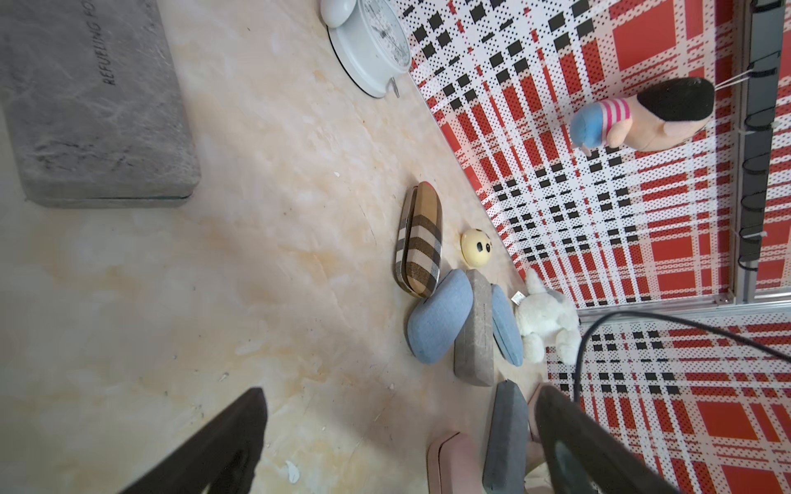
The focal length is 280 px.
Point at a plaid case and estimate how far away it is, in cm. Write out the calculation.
Pixel: (421, 239)
Edges: (414, 296), (423, 181)
Size in the image = √((423 − 414)² + (296 − 181)²) = 115 px
Real size ≈ 15.0 cm
Depth = focal length × real size / size in the image = 280 × 15.0 / 115 = 36.5 cm
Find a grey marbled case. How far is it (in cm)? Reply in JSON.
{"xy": [94, 107], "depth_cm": 13.3}
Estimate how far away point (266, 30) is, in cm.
27.1
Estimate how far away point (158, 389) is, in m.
0.154
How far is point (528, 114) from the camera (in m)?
0.566
